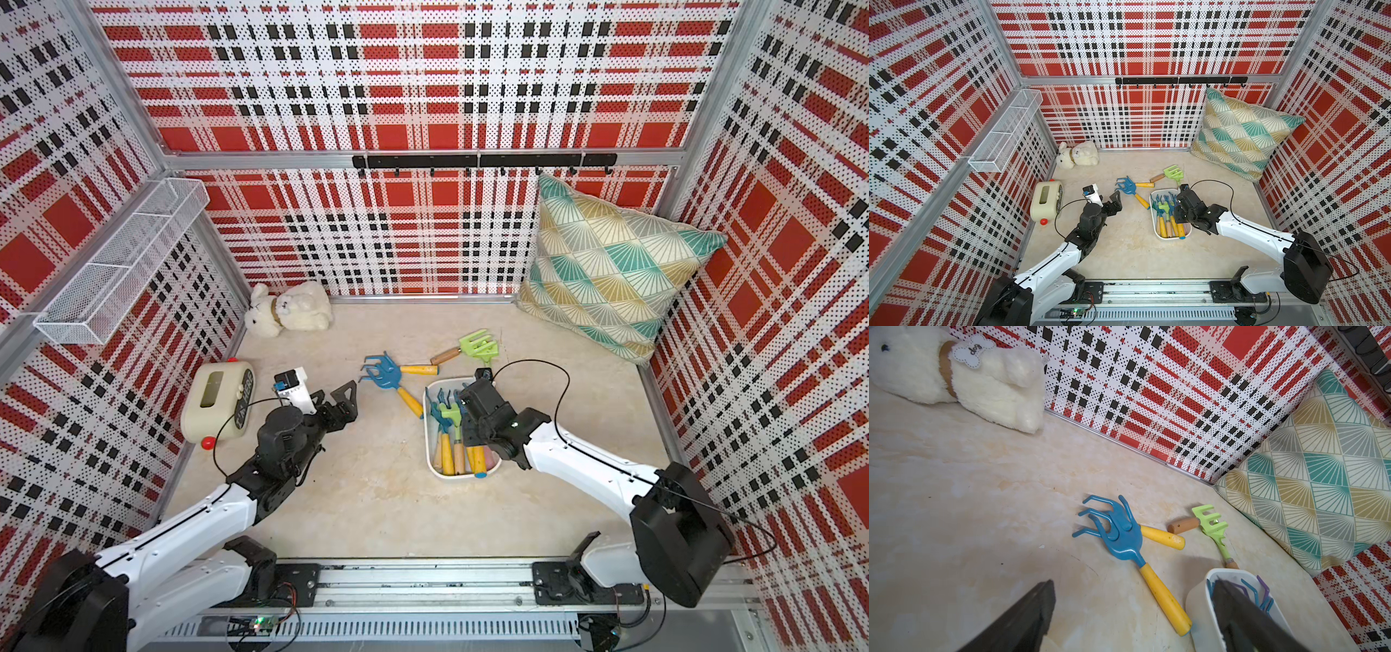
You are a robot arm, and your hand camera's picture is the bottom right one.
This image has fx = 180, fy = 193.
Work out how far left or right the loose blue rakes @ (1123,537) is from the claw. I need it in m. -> Close to 0.015 meters left.
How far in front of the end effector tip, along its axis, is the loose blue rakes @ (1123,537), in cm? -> About 17.0 centimeters along the axis.
